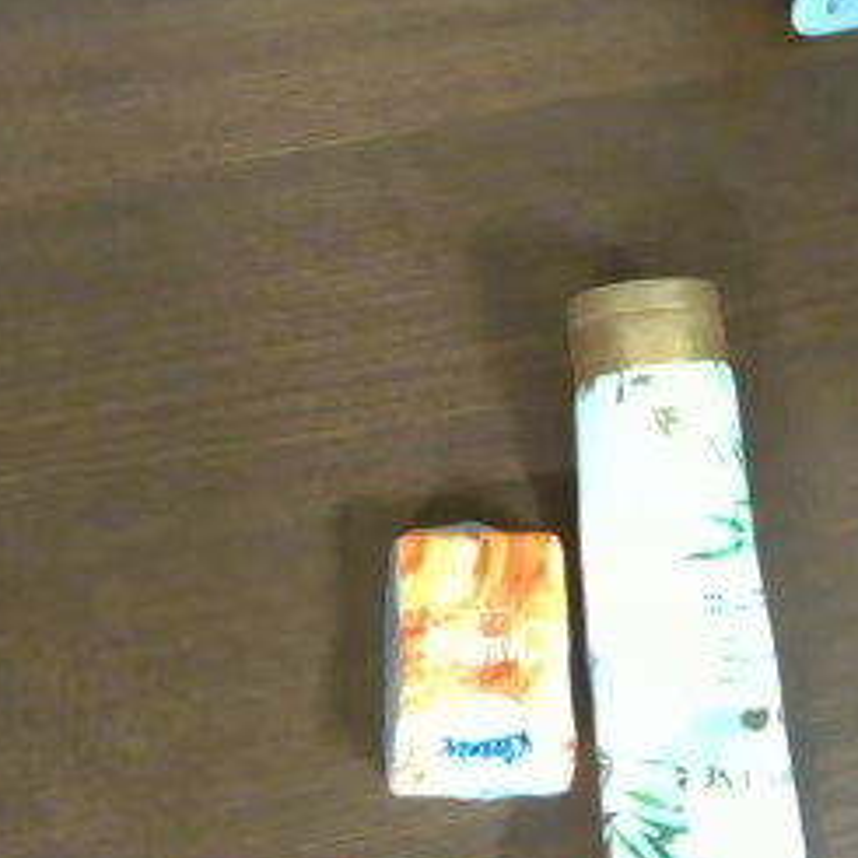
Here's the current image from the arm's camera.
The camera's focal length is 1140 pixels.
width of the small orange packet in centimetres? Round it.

5 centimetres

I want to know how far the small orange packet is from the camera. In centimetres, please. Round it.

33 centimetres

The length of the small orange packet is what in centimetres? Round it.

8 centimetres

